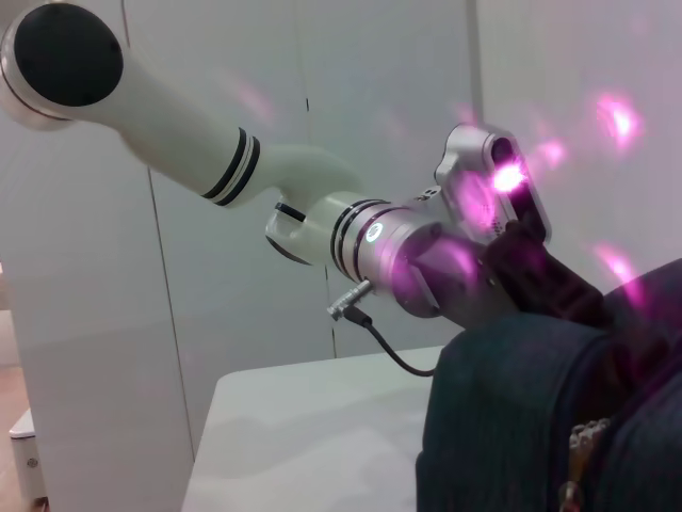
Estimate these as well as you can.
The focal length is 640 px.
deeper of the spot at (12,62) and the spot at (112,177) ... The spot at (112,177).
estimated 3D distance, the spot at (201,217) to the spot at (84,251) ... 0.29 m.
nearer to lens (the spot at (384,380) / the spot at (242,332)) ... The spot at (384,380).
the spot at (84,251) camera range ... 1.51 m.
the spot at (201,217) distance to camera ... 1.49 m.
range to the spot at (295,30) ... 1.41 m.
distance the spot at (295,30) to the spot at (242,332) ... 0.70 m.
